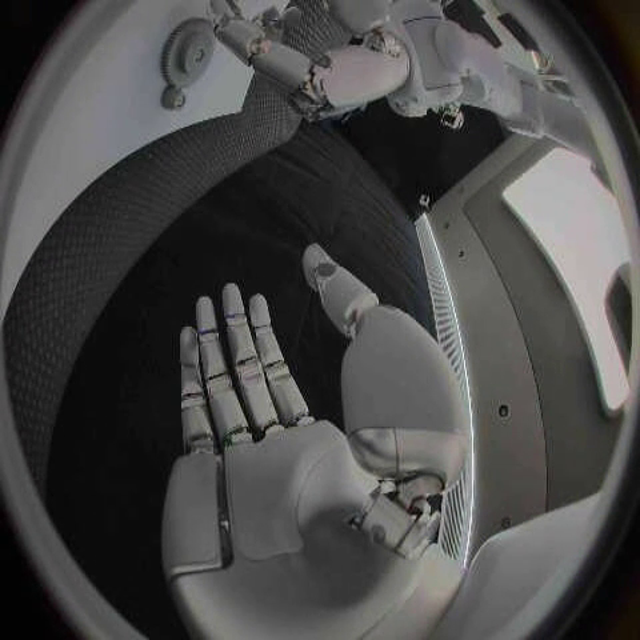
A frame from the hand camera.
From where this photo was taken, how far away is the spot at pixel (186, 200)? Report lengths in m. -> Approx. 0.225 m.
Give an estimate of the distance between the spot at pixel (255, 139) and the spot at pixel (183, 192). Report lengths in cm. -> Approx. 20.4 cm.
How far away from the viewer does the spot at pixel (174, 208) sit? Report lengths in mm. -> Approx. 206 mm.
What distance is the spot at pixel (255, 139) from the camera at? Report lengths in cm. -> Approx. 30.8 cm.
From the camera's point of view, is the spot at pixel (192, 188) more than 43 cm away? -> No.
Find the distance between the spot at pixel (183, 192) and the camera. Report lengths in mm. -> Approx. 208 mm.
